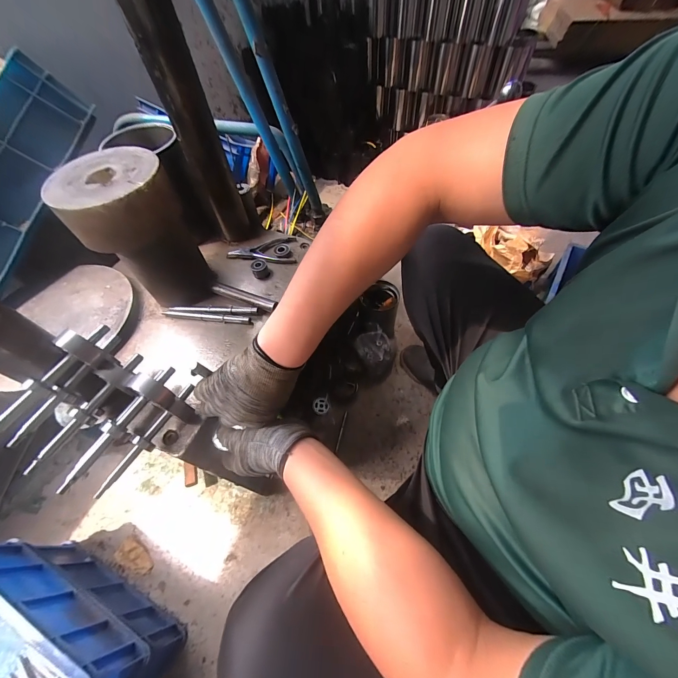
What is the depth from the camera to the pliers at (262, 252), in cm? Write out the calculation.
Opposite edges: (226, 255), (293, 252)
Real size across the view ≈ 13.3 cm
Size in pixels = √((293 − 226)² + (255 − 252)²) = 67 px
Focal length ≈ 310 px
Distance from the camera = focal length × real size / size in pixels = 310 × 13.3 / 67 = 61.5 cm
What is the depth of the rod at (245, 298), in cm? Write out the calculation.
Opposite edges: (212, 285), (275, 307)
Real size across the view ≈ 11.8 cm
Size in pixels = √((275 − 212)² + (307 − 285)²) = 67 px
Distance from the camera = focal length × real size / size in pixels = 310 × 11.8 / 67 = 54.6 cm
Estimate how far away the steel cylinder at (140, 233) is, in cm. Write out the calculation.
Opposite edges: (93, 151), (167, 307)
Real size across the view ≈ 27.7 cm
Size in pixels = √((167 − 93)² + (307 − 151)²) = 173 px
Distance from the camera = focal length × real size / size in pixels = 310 × 27.7 / 173 = 49.6 cm
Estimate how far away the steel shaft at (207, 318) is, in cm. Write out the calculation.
Opposite edges: (161, 313), (251, 321)
Real size across the view ≈ 15.8 cm
Size in pixels = √((251 − 161)² + (321 − 313)²) = 90 px
Distance from the camera = focal length × real size / size in pixels = 310 × 15.8 / 90 = 54.4 cm
